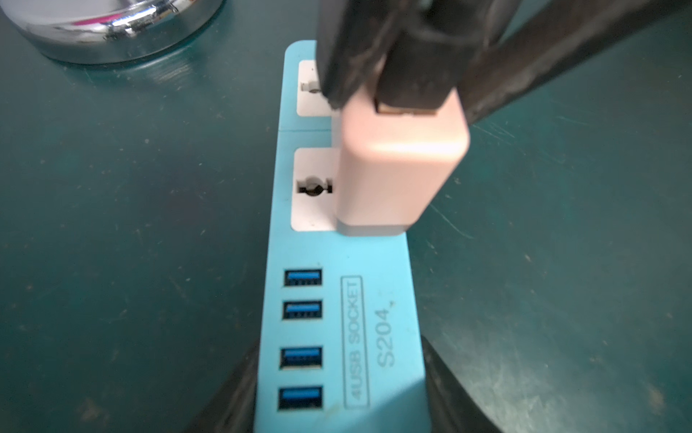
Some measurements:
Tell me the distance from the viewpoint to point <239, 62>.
~0.156 m
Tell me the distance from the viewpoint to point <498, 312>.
~0.102 m
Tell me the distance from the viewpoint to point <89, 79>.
~0.152 m
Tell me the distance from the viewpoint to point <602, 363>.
~0.096 m
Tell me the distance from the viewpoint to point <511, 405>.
~0.091 m
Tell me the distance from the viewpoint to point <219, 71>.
~0.153 m
